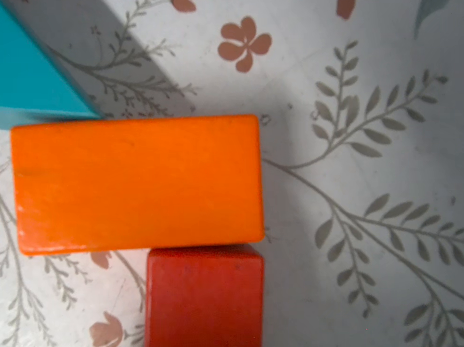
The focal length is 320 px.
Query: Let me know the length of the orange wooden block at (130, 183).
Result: ~6 centimeters
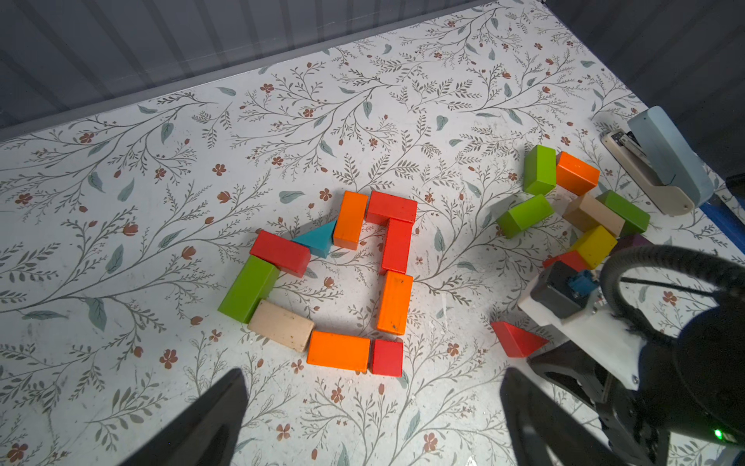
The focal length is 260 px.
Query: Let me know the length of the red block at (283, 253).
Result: ~6 centimeters
